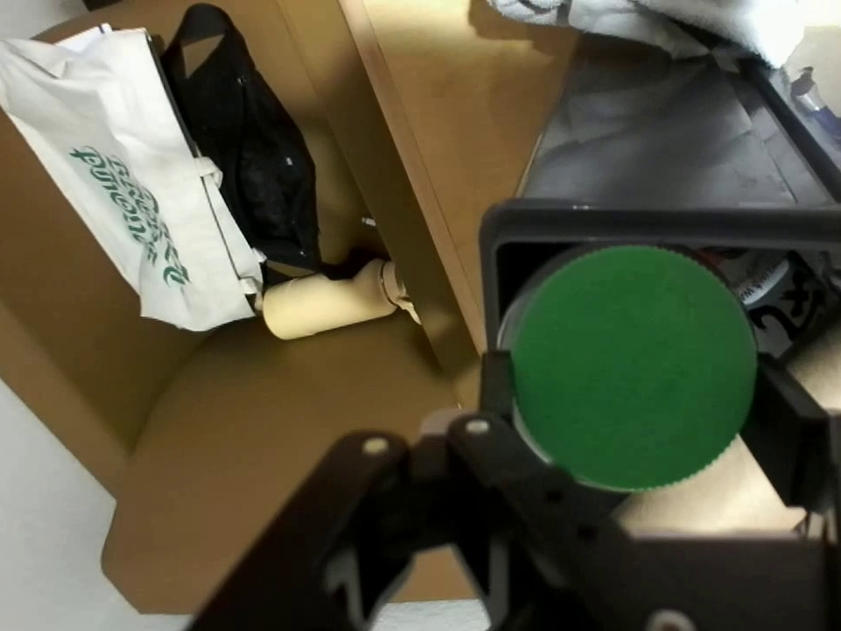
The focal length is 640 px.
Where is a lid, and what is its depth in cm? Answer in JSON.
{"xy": [632, 369], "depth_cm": 15.5}
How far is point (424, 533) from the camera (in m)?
0.117
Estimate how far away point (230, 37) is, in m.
0.828
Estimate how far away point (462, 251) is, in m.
0.619
